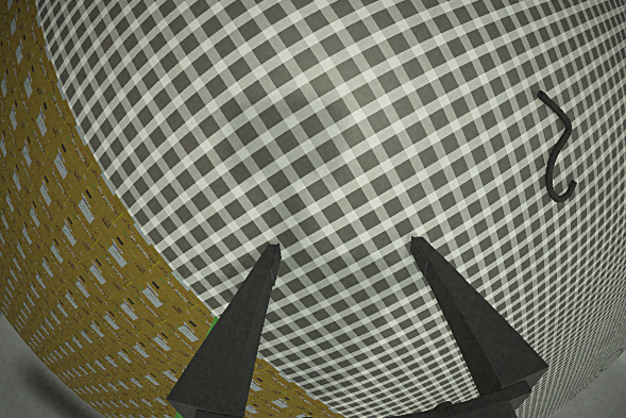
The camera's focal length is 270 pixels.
How far to go forward till I'm level with pixel (478, 207)? Round it. Tell me briefly.
=> 1 centimetre or so.
How far to go forward till I'm level with pixel (333, 64)? Round it. Tell me briefly.
=> 1 centimetre or so.
How far to go forward till I'm level with pixel (410, 117)? Round it. Tell me briefly.
=> 1 centimetre or so.
How far vertically does pixel (410, 117) sit from the gripper's forward line, in the gripper's own frame? Round it. Answer in a sentence.
=> Jog 8 centimetres up.
to reach pixel (410, 117) do the jaws go right?
=> yes
What is the up/down distance the TCP must travel in the tool frame to align with pixel (478, 207)? Round it. Tell me briefly.
=> Should be 2 centimetres up.
